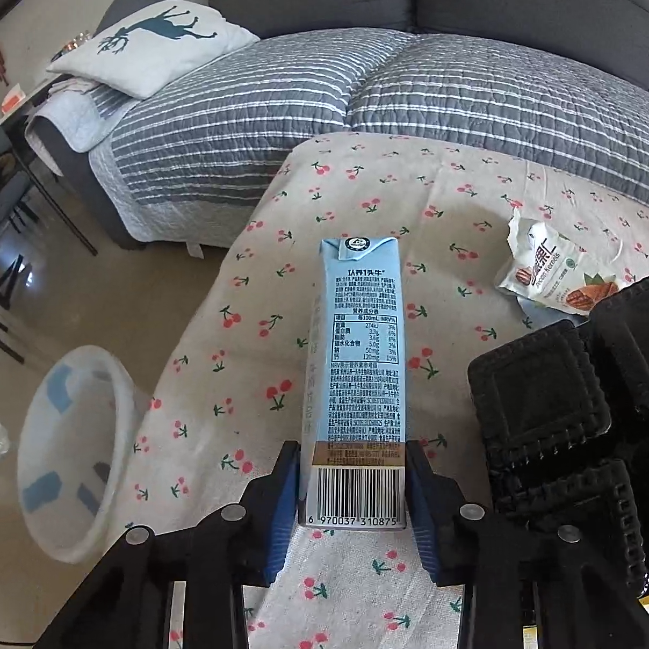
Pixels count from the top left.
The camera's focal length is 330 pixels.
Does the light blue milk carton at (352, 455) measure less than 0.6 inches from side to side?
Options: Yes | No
No
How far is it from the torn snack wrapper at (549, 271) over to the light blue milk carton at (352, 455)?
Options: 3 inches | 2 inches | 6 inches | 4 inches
6 inches
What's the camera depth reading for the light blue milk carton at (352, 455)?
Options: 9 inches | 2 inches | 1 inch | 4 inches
4 inches
